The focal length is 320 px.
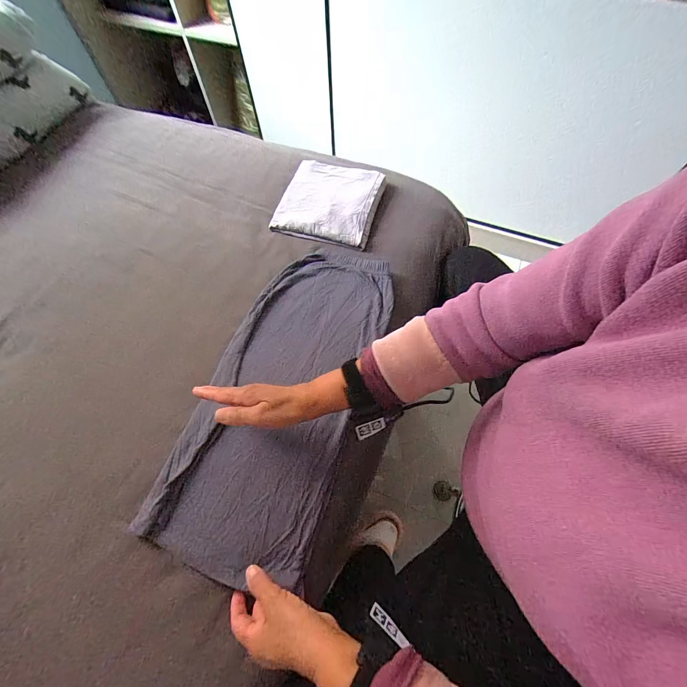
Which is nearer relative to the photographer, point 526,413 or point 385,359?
point 526,413

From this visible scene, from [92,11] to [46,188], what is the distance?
966 millimetres

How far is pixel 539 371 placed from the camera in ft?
0.815

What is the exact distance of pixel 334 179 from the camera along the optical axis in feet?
2.135

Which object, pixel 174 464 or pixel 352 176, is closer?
pixel 174 464

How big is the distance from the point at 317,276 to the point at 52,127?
2.810 feet

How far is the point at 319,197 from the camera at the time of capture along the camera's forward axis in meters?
0.637

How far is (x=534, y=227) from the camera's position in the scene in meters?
1.065

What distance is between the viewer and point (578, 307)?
9.10 inches

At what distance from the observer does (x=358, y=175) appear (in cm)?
65.4

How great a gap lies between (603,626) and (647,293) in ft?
0.616

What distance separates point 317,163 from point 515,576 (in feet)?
2.397

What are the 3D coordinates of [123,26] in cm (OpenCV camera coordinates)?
(-80.9, -116.5, 115.9)

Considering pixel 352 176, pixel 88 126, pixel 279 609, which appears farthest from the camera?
pixel 88 126

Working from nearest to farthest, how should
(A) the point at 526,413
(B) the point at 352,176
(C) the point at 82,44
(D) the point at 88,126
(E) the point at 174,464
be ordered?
(A) the point at 526,413, (E) the point at 174,464, (B) the point at 352,176, (D) the point at 88,126, (C) the point at 82,44

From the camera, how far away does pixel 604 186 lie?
958 millimetres

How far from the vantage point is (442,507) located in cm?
82.2

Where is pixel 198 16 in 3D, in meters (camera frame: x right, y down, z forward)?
(-0.534, -1.203, 1.158)

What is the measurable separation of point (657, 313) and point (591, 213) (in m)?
1.115

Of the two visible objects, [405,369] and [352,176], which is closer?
[405,369]

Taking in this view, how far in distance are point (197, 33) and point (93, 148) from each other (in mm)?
658

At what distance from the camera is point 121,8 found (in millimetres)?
1107

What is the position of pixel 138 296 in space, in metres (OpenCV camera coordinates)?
(-0.370, -0.085, 0.568)
